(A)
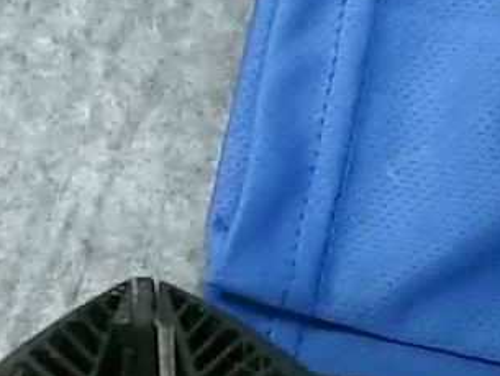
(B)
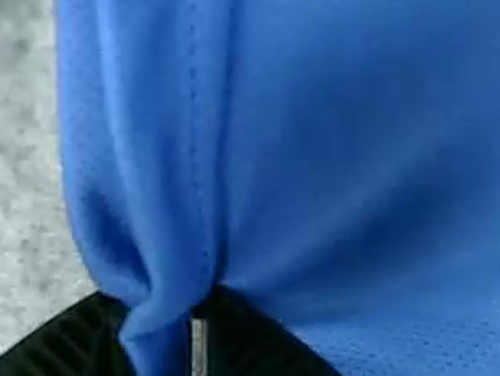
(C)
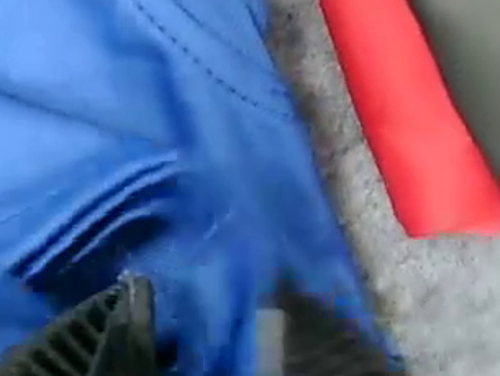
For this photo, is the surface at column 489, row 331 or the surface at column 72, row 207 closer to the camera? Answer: surface at column 72, row 207
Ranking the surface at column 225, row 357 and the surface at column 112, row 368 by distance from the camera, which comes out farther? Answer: surface at column 225, row 357
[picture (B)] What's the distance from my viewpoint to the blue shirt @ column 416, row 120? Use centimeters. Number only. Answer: 10
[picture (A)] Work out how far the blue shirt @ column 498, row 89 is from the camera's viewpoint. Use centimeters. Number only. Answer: 13
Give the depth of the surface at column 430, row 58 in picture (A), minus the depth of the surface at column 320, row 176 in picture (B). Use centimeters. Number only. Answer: 3
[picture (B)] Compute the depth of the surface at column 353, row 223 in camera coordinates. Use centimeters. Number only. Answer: 10
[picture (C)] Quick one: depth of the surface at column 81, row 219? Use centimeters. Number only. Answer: 15
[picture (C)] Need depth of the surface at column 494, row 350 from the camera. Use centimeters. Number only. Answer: 19
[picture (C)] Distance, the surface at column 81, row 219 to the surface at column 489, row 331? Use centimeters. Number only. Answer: 10
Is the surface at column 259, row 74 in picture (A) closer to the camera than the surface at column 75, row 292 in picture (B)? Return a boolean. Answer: False
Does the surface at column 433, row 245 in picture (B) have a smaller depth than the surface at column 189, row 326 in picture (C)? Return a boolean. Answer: True
